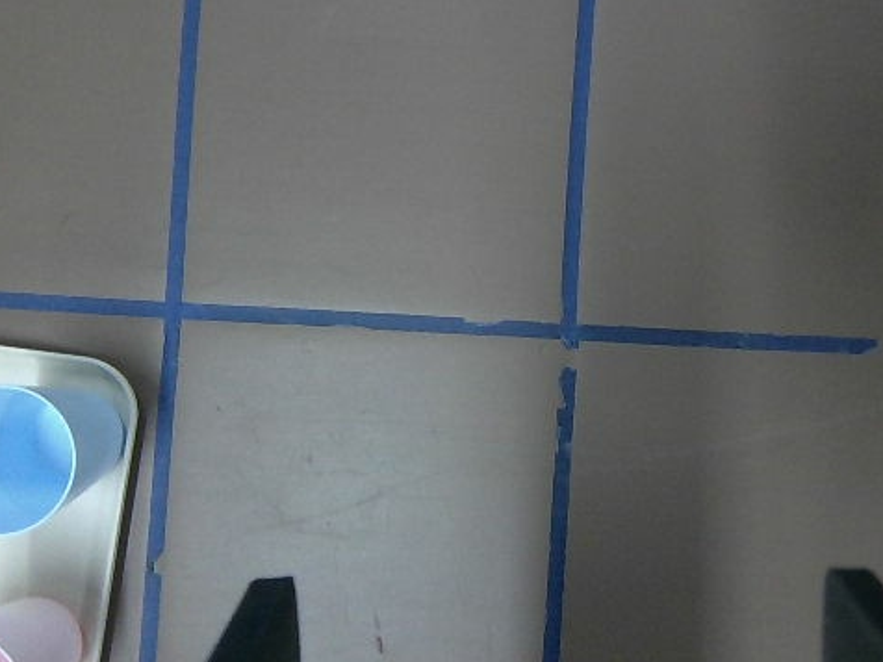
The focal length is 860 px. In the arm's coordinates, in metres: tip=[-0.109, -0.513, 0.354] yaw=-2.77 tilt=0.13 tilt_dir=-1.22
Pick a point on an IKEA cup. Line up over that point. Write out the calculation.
IKEA cup: pixel (15, 451)
Where the gripper would land: (509, 393)
Gap right in the image ≈ -0.283 m
Gap up in the image ≈ -0.028 m
Image right, in the arm's axes = (cos(yaw), sin(yaw)) = (cos(-2.77), sin(-2.77)) = (-0.932, -0.363)
Image up, in the arm's axes = (-sin(yaw), cos(yaw)) = (0.363, -0.932)
Move = gap right × image right + gap up × image up = -0.283 × (-0.932, -0.363) + (-0.028) × (0.363, -0.932) = (0.254, 0.129) m
Goal = tip + move = (-0.109, -0.513) + (0.254, 0.129) = (0.145, -0.384) m
Length of the move = √(0.254² + 0.129²) = 0.285 m
Lined up to begin with (within 0.02 m)? 0.285 ≥ 0.02, so no
